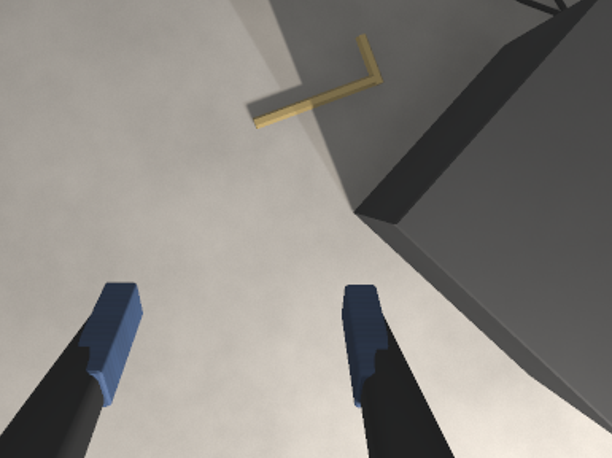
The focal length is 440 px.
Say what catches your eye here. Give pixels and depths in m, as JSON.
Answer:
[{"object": "hex key", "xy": [329, 94], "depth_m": 0.214}, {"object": "box", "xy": [598, 217], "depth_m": 0.162}]

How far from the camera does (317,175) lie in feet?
0.73

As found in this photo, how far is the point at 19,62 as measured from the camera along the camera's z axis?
20.2cm

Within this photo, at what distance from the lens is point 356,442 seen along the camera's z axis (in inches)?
9.37

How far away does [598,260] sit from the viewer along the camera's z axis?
0.537 ft

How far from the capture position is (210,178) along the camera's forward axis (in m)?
0.22
